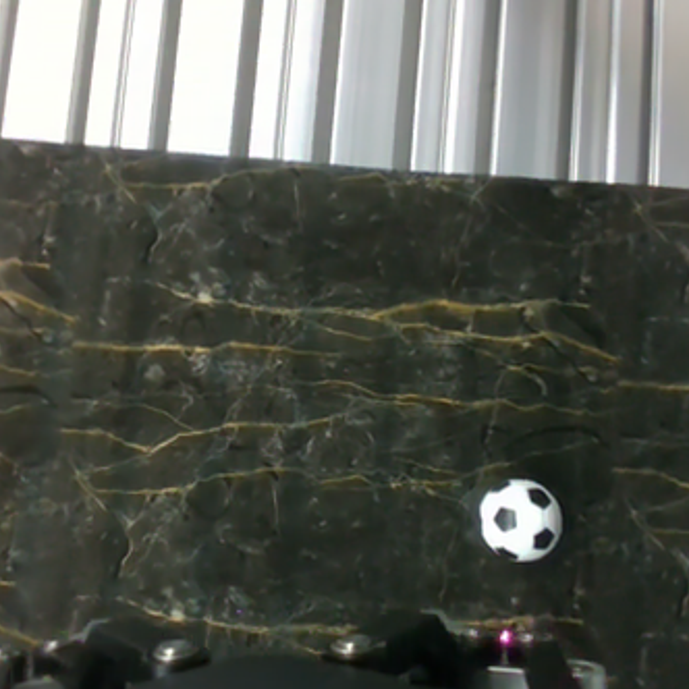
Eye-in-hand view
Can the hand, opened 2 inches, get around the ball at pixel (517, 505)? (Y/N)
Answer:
Y
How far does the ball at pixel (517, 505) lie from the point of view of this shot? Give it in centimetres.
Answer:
40 centimetres or so.
